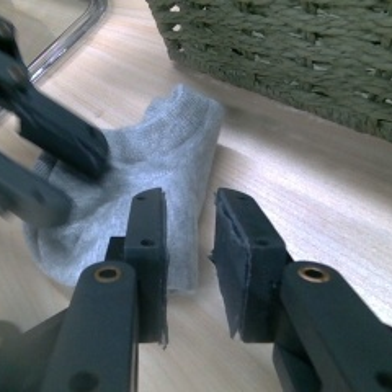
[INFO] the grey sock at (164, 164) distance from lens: 13.9 cm.
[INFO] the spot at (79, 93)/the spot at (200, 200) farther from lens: The spot at (79, 93).
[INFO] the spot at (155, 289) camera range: 6.8 cm.
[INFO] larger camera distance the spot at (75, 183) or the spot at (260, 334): The spot at (75, 183).
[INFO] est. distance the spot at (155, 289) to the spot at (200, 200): 6.9 cm.
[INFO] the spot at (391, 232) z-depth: 12.7 cm.
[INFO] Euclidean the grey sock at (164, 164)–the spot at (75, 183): 3.8 cm.
